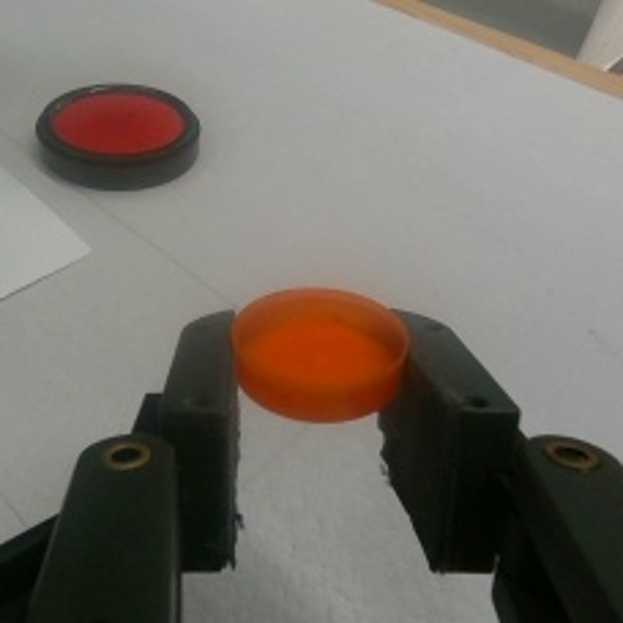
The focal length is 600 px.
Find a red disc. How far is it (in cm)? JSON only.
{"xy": [116, 121], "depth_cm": 25.6}
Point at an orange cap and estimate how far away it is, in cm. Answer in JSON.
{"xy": [304, 386], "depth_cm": 7.8}
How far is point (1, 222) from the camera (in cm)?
22.1
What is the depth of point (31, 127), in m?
0.269
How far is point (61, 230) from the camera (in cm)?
22.1
